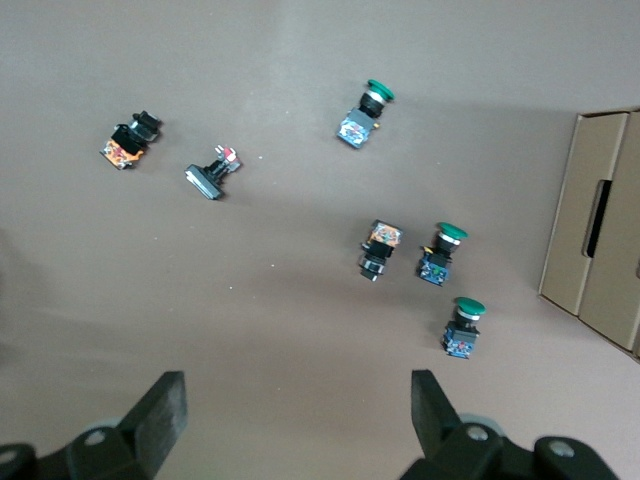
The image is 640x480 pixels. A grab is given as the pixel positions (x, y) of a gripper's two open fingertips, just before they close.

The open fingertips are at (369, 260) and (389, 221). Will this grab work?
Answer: No

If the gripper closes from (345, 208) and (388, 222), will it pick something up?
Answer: No

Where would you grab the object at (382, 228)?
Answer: [[355, 241], [395, 256]]

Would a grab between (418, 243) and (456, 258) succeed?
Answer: Yes

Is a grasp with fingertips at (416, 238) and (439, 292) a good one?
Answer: Yes

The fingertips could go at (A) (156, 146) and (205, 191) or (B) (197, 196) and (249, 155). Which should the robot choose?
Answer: B

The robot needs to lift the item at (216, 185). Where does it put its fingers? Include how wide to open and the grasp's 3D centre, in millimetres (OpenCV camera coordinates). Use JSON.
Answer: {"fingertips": [[188, 154], [234, 200]], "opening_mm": 82, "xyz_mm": [-143, -83, 500]}

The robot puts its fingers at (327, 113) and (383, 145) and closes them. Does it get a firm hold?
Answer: Yes

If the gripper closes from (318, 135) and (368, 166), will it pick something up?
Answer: No

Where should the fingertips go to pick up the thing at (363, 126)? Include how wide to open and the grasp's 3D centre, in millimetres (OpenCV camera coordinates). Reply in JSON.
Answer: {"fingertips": [[345, 103], [384, 129]], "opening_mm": 58, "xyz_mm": [53, -156, 481]}

